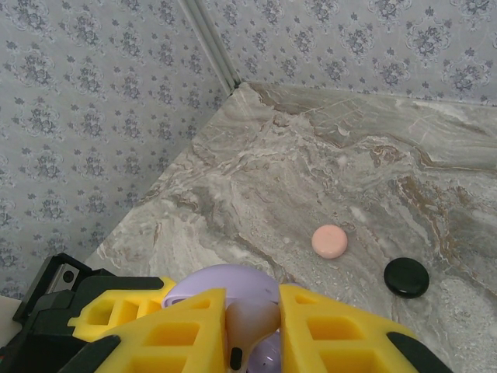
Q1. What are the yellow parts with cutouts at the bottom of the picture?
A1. gripper fingers

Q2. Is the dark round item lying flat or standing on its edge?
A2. lying flat

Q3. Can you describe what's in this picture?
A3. A gripper with yellow fingers is at a lavender object over a marbled surface, with a pink round item and a dark round item nearby and floral wallpaper behind.

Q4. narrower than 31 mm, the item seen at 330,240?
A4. Nope.

